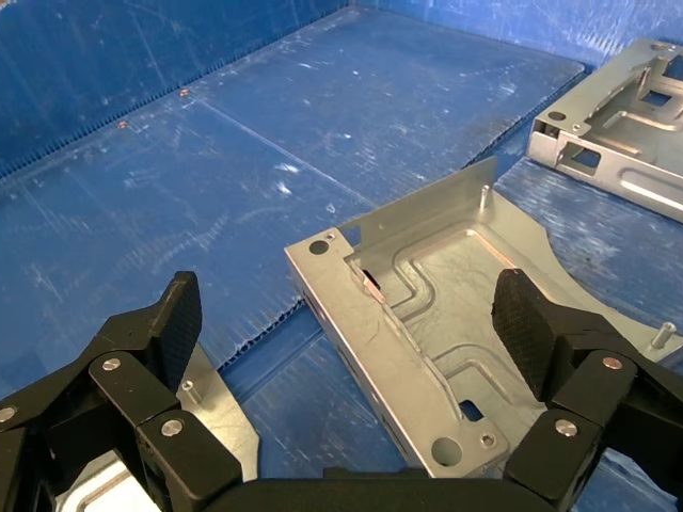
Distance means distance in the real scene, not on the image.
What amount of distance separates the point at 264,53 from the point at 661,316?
0.33 metres

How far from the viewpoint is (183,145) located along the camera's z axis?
0.986ft

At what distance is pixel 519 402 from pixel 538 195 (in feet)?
0.37

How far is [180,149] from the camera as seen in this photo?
29.7 cm

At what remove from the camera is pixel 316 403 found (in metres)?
0.17

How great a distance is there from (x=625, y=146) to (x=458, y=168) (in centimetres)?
8.9

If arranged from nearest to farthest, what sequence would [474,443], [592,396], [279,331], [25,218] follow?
1. [592,396]
2. [474,443]
3. [279,331]
4. [25,218]

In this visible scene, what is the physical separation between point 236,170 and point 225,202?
0.03 m

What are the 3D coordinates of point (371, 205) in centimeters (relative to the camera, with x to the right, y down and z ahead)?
(1.5, -2.6, 23.9)

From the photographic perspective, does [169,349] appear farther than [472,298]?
No

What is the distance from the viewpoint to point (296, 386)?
177 millimetres

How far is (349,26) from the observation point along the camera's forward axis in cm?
40.1

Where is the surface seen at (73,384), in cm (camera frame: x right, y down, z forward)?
(-5.9, 2.8, 9.9)

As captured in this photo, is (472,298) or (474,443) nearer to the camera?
(474,443)

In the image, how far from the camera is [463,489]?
0.223 feet

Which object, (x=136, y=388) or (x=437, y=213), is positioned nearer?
(x=136, y=388)

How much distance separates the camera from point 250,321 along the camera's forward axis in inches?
7.81

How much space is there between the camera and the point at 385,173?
0.26 m

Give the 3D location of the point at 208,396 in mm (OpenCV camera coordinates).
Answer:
(-51, 54, 174)

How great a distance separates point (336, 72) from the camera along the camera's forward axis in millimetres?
344

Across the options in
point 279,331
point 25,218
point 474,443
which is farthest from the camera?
point 25,218

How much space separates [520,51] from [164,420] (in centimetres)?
34.6

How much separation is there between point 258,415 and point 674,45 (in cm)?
31.6
